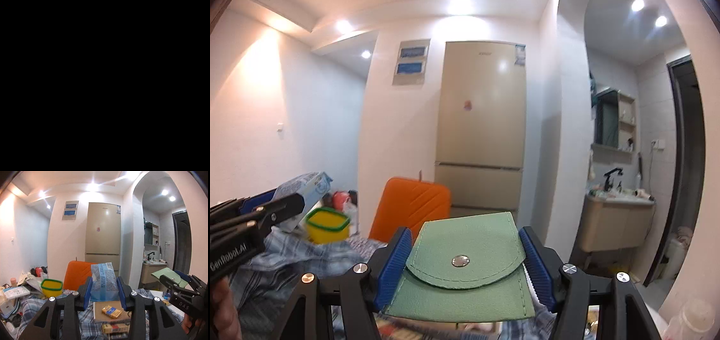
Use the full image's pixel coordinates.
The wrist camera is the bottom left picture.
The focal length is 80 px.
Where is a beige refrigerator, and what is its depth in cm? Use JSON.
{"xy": [103, 230], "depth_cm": 110.5}
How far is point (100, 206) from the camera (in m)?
1.051
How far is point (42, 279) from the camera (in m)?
1.820
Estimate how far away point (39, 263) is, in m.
2.470
